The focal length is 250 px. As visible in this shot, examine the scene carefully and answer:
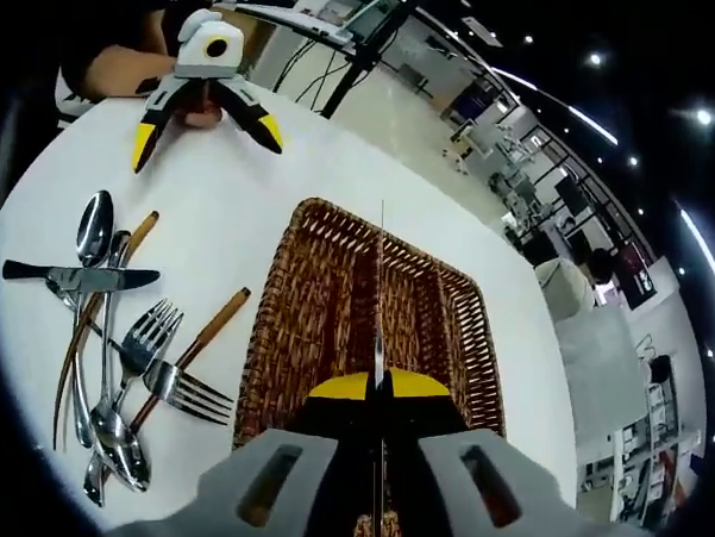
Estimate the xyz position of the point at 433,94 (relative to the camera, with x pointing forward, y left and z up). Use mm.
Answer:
(4264, -1575, 3723)

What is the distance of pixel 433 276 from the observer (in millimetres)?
280

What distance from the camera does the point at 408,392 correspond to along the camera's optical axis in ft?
0.292

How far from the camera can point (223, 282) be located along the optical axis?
0.196 meters

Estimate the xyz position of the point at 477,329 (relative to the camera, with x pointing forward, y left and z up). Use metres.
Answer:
(0.288, -0.152, -0.079)

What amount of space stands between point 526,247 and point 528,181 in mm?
1724

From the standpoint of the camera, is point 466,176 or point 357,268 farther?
point 466,176

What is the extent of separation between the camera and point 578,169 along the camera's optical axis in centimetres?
330.1

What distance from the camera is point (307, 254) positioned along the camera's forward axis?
249mm

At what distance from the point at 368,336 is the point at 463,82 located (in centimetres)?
593.1

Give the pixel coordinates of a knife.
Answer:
[378, 353]

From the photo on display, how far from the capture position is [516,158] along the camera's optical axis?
397.9 centimetres

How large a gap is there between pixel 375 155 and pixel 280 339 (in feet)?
1.311

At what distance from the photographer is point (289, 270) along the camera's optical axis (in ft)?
0.746

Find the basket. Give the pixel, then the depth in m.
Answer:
[327,328], 0.220 m

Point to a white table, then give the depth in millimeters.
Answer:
(281, 183), 289 millimeters

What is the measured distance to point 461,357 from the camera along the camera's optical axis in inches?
11.20

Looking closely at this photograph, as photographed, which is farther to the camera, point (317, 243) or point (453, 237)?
point (453, 237)

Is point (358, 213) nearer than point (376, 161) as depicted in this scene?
Yes

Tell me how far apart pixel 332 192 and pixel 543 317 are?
68.4 cm
